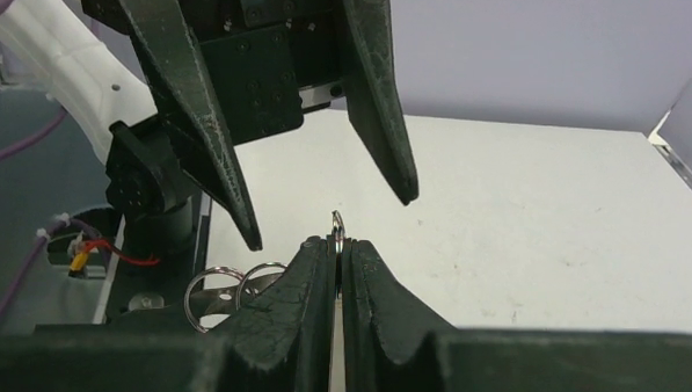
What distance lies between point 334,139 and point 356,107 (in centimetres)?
49.4

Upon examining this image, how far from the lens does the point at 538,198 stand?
680 millimetres

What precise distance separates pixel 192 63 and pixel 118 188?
11.63 inches

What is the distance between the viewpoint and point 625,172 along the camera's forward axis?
76.6cm

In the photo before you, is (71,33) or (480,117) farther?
(480,117)

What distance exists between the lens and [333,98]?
0.238 m

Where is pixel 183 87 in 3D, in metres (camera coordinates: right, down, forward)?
(-0.054, -0.036, 0.168)

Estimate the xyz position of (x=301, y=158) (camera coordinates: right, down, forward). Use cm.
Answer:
(-5.7, -4.9, 65.8)

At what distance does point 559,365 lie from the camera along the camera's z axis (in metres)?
0.033

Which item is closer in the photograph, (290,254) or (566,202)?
(290,254)

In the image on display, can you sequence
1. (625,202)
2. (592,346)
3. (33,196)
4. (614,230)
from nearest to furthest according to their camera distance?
(592,346) < (33,196) < (614,230) < (625,202)

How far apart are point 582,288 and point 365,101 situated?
19.11 inches

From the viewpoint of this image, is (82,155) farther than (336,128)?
No

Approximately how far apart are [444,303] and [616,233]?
0.951 feet

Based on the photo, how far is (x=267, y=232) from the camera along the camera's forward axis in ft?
1.818

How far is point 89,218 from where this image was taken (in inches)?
20.48

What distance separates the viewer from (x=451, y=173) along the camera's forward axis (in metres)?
0.687

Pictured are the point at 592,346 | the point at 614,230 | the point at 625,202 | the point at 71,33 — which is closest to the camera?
the point at 592,346

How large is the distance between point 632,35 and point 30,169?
2.712 feet

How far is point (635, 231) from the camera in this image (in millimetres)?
664

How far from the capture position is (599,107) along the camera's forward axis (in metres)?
0.831

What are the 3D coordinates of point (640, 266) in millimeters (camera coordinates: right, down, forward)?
(365, 87, 618)

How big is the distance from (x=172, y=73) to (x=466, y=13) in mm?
603
